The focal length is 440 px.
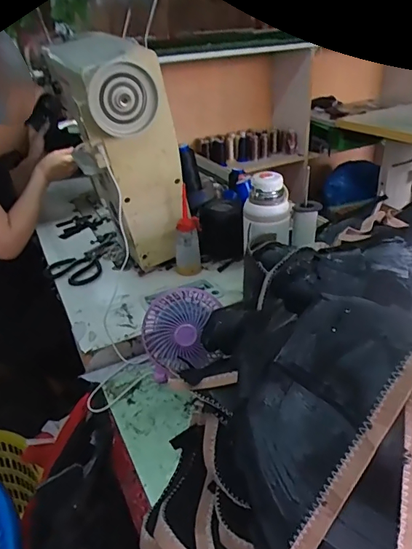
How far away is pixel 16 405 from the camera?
1.21 m

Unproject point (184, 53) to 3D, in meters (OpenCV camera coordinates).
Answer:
(-0.089, -0.915, 1.825)

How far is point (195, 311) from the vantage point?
0.67m

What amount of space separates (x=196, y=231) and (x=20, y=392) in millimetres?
717

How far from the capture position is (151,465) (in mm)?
545

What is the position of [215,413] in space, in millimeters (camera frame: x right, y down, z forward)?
(11, 150, 476)

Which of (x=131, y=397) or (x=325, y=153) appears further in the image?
(x=325, y=153)

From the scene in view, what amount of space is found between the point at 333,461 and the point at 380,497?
0.05 metres

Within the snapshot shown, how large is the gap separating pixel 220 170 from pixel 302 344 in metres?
1.07

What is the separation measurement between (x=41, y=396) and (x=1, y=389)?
0.12m

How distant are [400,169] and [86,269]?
5.906 ft

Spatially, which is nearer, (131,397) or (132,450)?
(132,450)

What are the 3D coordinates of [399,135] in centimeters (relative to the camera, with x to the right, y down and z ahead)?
(92.8, -66.7, 210.8)

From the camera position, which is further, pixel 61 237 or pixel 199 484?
pixel 61 237

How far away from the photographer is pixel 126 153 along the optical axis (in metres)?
0.77

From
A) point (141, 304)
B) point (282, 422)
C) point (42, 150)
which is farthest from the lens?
point (42, 150)

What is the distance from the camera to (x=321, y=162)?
232.6cm

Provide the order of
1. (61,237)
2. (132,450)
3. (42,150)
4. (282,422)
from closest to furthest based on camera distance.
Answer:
1. (282,422)
2. (132,450)
3. (61,237)
4. (42,150)

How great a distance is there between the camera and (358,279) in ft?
1.51

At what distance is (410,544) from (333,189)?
2175mm

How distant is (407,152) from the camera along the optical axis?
2166 mm

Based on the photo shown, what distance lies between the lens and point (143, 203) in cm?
84.3

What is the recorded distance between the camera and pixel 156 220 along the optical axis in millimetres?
878
